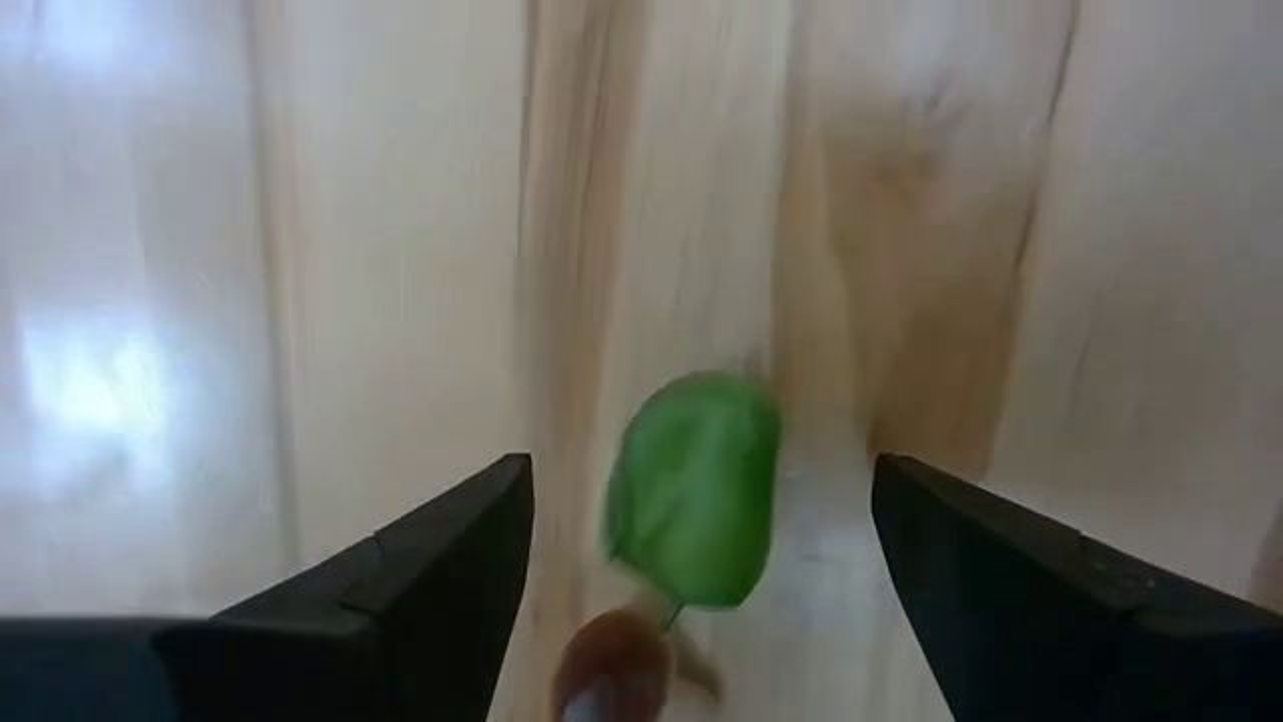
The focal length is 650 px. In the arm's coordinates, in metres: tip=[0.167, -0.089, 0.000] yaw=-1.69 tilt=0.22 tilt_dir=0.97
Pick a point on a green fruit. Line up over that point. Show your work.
Green fruit: pixel (692, 478)
Spot straight below the gripper: (707, 480)
Offset right in the image ≈ 0.000 m
Offset up in the image ≈ 0.004 m
Image right, in the arm's axes = (cos(yaw), sin(yaw)) = (cos(-1.69), sin(-1.69)) = (-0.119, -0.993)
Image up, in the arm's axes = (-sin(yaw), cos(yaw)) = (0.993, -0.119)
Move = offset right × image right + offset up × image up = 0.000 × (-0.119, -0.993) + 0.004 × (0.993, -0.119) = (0.004, 0.000) m
New position = tip + move = (0.167, -0.089) + (0.004, 0.000) = (0.171, -0.089) m
Distance to move = √(0.004² + 0.000²) = 0.004 m
Lined up to begin with (within 0.02 m)? 0.004 < 0.02, so yes
